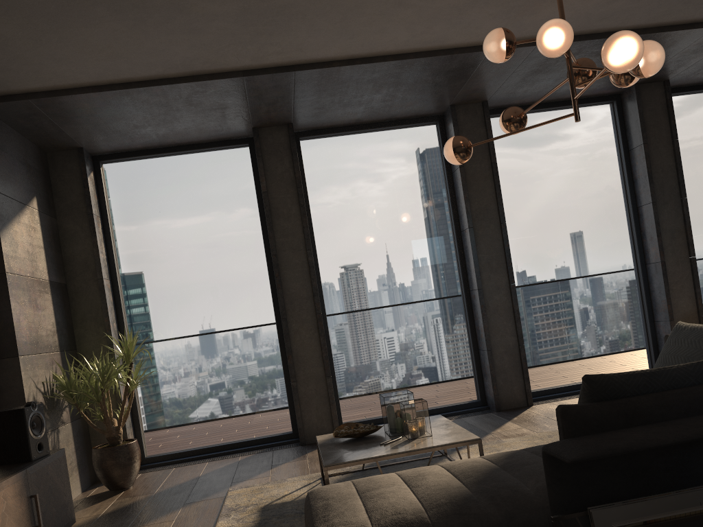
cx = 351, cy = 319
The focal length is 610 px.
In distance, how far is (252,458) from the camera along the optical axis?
214 inches

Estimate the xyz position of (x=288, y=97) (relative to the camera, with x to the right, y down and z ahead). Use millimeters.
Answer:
(-523, -1843, 5047)

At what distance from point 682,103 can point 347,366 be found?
4.52m

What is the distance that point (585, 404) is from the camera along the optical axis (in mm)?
2248

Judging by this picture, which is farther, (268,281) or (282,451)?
(268,281)

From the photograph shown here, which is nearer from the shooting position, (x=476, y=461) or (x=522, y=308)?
(x=476, y=461)

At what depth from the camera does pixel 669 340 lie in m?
3.79

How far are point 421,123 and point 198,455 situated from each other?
12.9 ft

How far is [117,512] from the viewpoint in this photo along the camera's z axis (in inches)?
169

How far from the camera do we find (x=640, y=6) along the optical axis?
4438 mm

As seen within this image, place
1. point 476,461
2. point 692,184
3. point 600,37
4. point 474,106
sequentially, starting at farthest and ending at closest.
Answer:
1. point 692,184
2. point 474,106
3. point 600,37
4. point 476,461

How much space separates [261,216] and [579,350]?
3530 mm

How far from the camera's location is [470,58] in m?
4.80

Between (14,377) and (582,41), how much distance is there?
4.98m

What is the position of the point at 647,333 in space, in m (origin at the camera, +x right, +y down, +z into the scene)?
(3.11, 0.16, 6.37)

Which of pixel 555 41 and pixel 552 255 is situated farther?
pixel 552 255

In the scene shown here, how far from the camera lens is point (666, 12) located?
15.1 ft

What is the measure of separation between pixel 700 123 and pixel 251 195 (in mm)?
4806

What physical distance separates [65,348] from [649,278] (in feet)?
18.7

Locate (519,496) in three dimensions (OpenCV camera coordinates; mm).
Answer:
(638, 675, 2306)

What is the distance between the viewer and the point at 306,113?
5491 mm

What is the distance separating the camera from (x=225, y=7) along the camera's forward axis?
3601 millimetres

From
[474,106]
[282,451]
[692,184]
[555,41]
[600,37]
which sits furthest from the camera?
[692,184]
